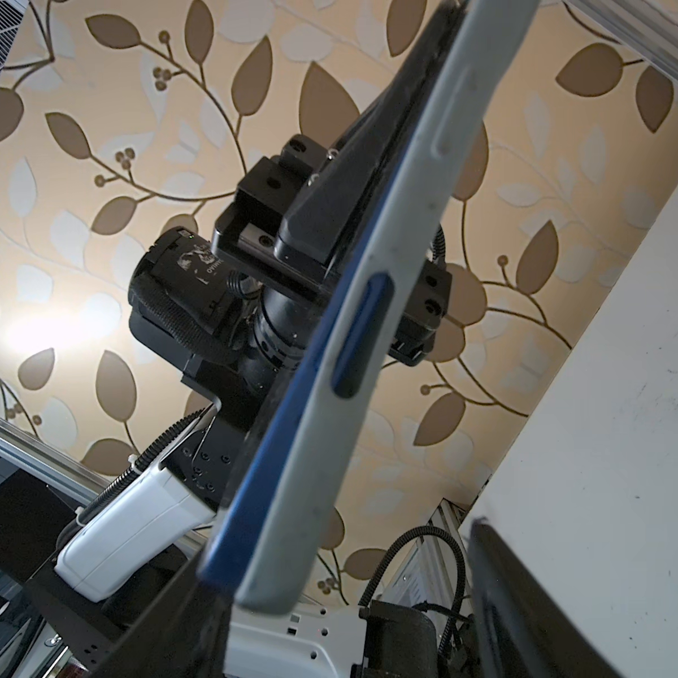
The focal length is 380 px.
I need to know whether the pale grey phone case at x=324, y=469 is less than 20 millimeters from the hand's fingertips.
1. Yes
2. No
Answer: 2.
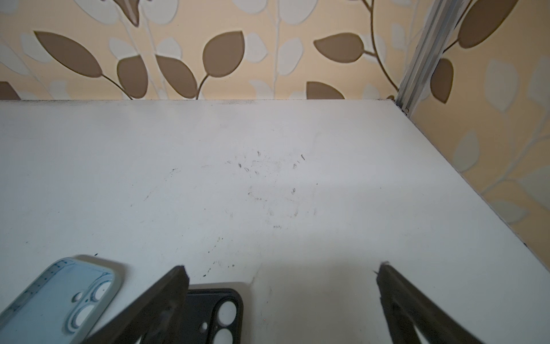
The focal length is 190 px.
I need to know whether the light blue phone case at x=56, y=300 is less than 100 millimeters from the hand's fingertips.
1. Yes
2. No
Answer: 2.
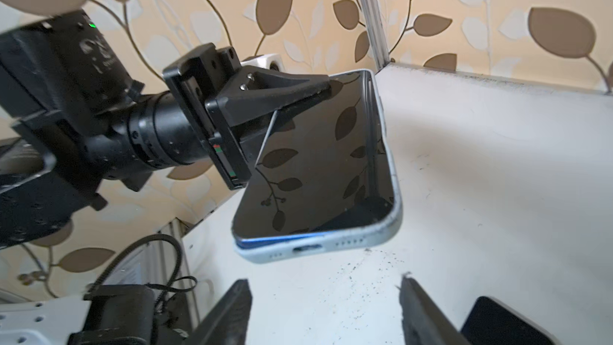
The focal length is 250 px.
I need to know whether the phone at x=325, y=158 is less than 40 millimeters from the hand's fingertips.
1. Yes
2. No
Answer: 2.
